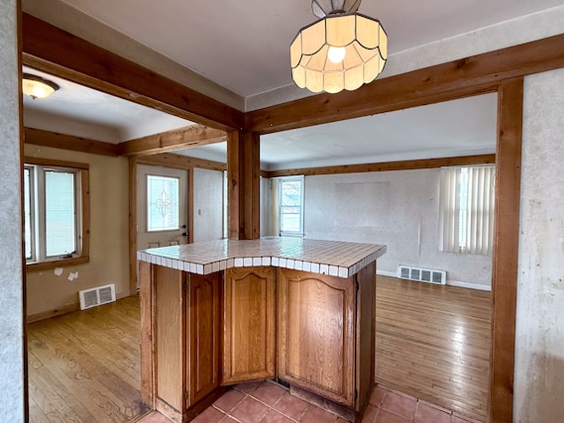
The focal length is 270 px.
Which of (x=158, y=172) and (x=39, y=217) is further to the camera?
(x=158, y=172)

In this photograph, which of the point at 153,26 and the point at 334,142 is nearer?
the point at 153,26

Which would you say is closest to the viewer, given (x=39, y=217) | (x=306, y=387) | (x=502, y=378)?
(x=502, y=378)

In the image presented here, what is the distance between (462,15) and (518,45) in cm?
34

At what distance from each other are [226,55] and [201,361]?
1.99 metres

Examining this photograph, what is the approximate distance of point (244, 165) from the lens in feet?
8.07

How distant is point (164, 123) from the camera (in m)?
3.12

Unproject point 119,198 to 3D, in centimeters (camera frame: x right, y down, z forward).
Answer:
(-225, -18, 377)

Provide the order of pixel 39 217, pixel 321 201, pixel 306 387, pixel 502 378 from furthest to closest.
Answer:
pixel 321 201
pixel 39 217
pixel 306 387
pixel 502 378

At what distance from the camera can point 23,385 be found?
2.09ft

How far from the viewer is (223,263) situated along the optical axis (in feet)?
5.18

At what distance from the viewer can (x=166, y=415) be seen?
173cm

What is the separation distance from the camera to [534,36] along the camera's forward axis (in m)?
1.37

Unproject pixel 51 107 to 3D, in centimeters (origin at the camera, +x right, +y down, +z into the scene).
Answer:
(-237, -107, 277)

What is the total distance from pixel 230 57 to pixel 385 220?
4.14 m

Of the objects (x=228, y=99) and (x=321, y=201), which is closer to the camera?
(x=228, y=99)

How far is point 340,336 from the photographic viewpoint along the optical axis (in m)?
1.64

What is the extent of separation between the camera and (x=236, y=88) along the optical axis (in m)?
2.28

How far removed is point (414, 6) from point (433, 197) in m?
3.86

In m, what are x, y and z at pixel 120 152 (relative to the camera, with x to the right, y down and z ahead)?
(-2.18, -0.81, 3.65)

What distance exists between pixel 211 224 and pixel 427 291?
12.3ft

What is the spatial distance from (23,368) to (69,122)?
3.46 m

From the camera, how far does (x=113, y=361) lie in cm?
234
